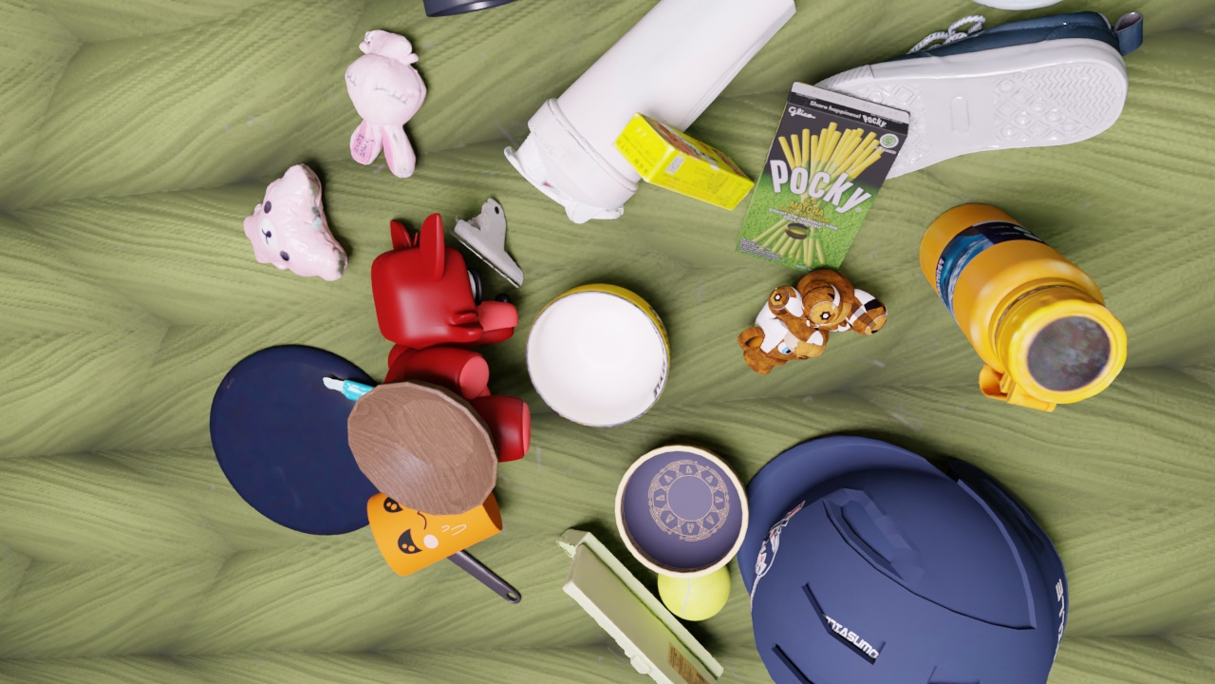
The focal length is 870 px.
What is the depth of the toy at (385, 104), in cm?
69.5
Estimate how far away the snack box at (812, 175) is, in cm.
63.4
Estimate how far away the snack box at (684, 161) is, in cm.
62.1
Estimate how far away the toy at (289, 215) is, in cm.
74.4
